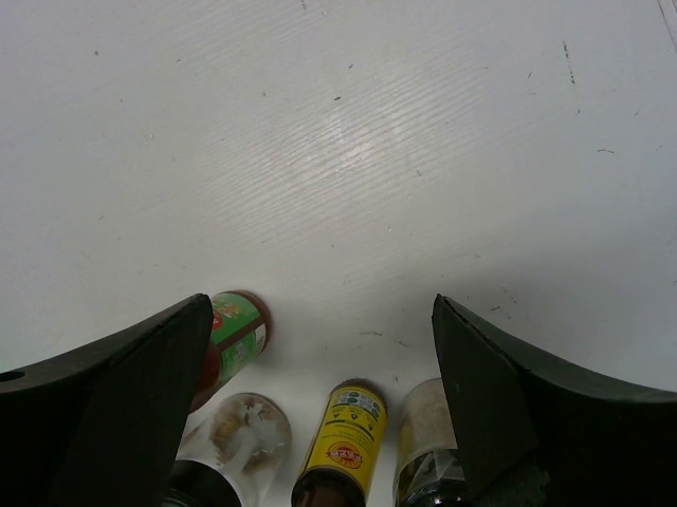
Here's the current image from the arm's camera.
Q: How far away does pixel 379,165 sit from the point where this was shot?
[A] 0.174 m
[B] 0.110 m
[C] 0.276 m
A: C
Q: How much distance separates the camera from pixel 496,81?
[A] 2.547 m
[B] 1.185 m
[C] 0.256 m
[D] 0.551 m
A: C
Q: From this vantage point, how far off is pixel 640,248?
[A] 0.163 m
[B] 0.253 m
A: B
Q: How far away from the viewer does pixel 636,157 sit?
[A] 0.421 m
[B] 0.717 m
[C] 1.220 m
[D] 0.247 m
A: D
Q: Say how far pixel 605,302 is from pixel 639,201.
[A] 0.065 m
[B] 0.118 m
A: A
